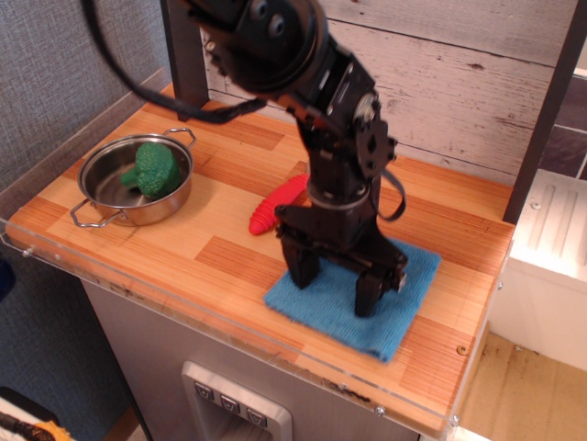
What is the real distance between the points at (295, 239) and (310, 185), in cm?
6.3
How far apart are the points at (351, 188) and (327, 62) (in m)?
0.096
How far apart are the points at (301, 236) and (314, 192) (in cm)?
6.7
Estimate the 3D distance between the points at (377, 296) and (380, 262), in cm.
3.0
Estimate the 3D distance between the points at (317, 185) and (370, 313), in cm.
11.4
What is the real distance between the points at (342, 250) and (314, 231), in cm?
2.3
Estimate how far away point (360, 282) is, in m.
0.383
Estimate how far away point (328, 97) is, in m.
0.272
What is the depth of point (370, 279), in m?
0.377
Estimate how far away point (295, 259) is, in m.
0.412
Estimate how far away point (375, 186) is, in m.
0.375
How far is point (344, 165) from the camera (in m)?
0.322
